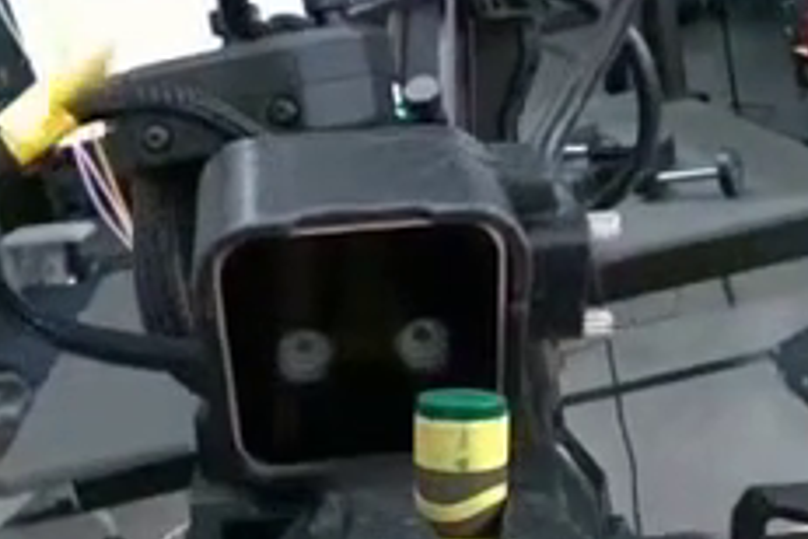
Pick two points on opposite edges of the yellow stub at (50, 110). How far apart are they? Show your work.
Actual span ≈ 2.7 cm
Opposite edges: (8, 146), (107, 63)
Apparent span = √((107 − 8)² + (146 − 63)²) = 129 px
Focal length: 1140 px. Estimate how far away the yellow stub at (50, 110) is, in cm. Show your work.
Depth = focal length × actual span ÷ apparent span = 1140 × 2.7 ÷ 129 = 23.9 cm
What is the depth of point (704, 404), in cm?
277.6
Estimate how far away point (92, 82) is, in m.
0.235
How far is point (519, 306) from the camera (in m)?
0.172
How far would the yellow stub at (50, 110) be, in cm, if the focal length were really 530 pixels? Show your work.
Depth = focal length × actual span ÷ apparent span = 530 × 2.7 ÷ 129 = 11.1 cm
